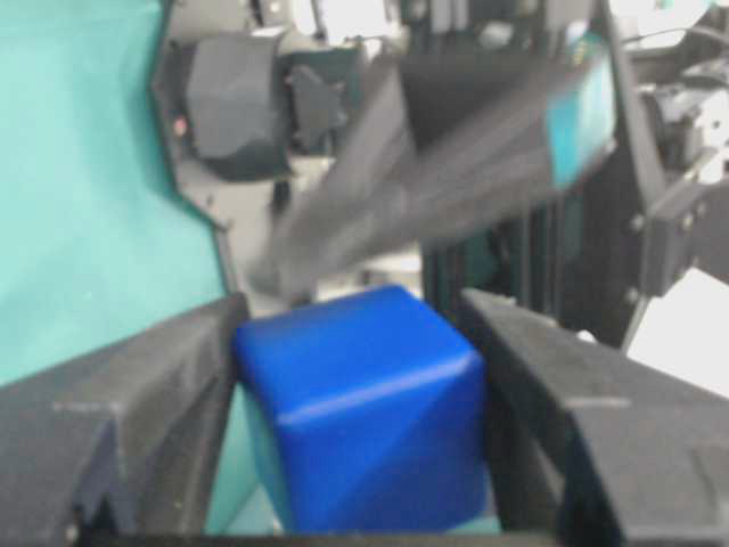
1. Estimate the extra distance from the camera to the spot at (245, 496) compared with the spot at (91, 354).
roughly 54.8 cm
2. Tell me the distance between the camera and the spot at (469, 350).
roughly 13.1 cm
3. I need to know: is the spot at (453, 165) over 8 cm from the camera?
yep
